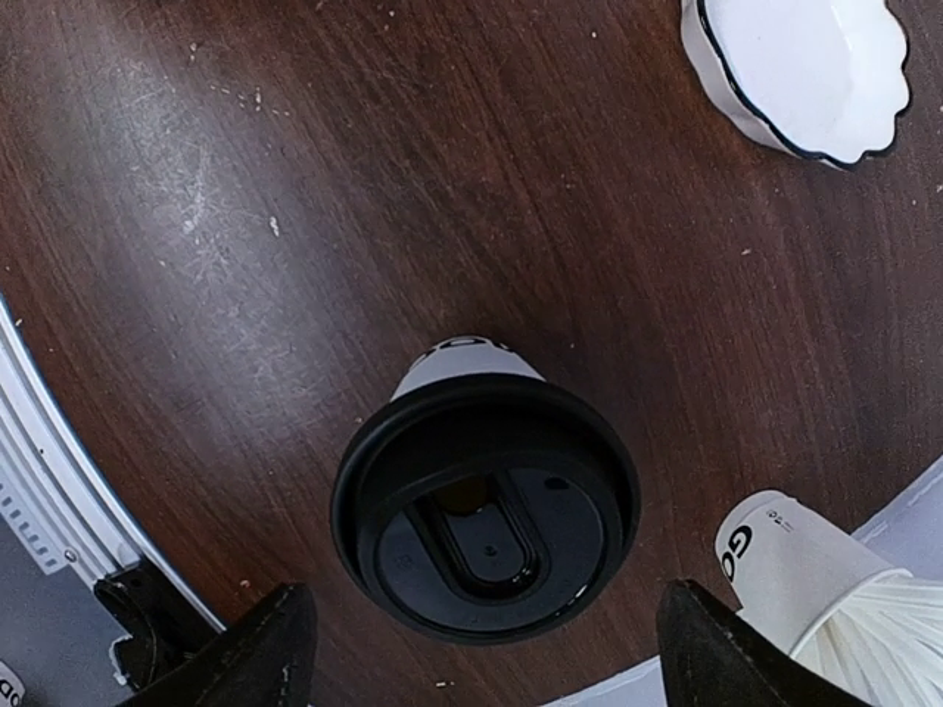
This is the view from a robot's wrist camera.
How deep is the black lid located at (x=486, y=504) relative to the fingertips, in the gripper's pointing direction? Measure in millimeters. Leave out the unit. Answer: 33
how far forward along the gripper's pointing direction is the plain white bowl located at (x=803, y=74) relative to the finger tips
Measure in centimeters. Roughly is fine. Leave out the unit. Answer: 18
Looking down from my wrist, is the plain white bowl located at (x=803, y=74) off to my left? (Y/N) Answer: N
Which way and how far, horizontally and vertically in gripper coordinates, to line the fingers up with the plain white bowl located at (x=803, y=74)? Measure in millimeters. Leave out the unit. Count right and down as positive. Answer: 169, -141
